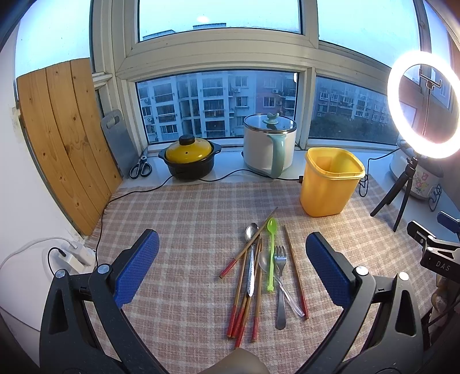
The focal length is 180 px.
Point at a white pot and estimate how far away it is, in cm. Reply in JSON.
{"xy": [269, 144], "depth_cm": 47.4}
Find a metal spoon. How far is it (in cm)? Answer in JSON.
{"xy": [251, 260], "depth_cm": 31.7}
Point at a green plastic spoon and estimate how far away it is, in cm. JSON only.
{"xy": [271, 253], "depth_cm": 32.5}
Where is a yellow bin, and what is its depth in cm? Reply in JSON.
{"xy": [331, 184], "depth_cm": 32.2}
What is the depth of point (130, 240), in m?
0.36
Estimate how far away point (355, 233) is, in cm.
34.5
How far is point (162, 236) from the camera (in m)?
0.38
